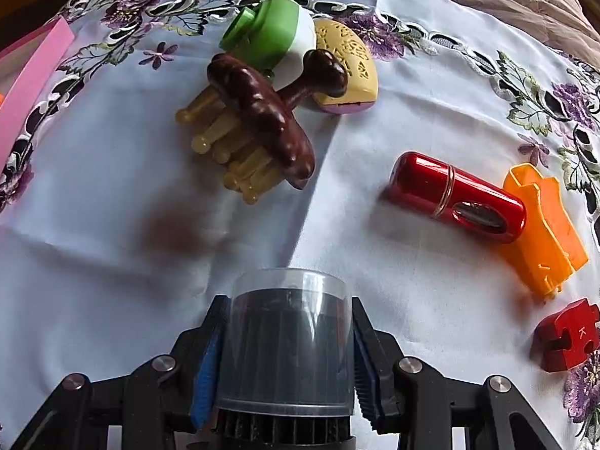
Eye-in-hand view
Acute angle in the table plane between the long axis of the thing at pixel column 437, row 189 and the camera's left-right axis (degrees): 21
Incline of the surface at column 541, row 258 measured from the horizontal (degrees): 79
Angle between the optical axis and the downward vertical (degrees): 22
